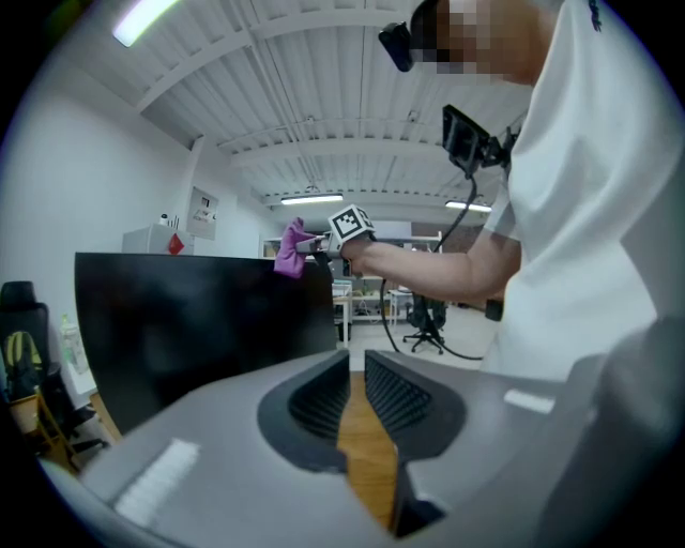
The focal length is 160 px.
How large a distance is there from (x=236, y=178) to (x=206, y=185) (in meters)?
0.630

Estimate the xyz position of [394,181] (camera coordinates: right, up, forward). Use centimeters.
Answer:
(86.5, 169.0, 268.5)

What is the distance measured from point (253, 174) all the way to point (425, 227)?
13.377 ft

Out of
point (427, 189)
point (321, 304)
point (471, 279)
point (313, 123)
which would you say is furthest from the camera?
point (427, 189)

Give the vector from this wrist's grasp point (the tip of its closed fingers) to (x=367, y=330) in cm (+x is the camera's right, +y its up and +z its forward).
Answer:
(33.8, -91.5, 254.5)

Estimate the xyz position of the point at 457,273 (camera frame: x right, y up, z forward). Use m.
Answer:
(0.227, 0.000, 0.297)

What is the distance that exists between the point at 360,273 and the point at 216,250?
220.6 centimetres

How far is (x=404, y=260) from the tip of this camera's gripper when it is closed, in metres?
0.261

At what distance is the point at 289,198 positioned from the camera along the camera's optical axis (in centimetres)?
252.5

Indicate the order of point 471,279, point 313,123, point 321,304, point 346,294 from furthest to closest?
point 346,294 → point 313,123 → point 321,304 → point 471,279

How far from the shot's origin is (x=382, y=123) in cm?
136.4

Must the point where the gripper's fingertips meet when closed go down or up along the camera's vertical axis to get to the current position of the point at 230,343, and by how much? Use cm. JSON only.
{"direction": "down", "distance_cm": 7.2}

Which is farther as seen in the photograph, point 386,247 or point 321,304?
point 321,304

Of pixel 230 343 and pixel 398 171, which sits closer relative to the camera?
pixel 230 343

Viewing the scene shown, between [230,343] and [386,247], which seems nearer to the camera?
[230,343]

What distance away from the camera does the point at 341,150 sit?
5.469ft

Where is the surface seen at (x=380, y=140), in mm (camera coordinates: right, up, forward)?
(399, 1596, 1611)

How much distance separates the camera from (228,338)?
0.239m

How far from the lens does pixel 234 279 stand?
26.2 cm

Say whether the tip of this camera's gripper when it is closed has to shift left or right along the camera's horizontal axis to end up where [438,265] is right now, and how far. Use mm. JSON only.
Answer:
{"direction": "right", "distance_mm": 180}

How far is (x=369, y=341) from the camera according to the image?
7.341 feet

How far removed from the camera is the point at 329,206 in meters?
3.420

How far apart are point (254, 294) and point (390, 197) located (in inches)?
134.47

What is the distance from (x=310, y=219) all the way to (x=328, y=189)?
0.833 m

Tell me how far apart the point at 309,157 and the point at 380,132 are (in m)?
1.063

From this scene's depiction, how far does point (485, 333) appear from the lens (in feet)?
7.017

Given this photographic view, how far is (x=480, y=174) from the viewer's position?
6.757 feet
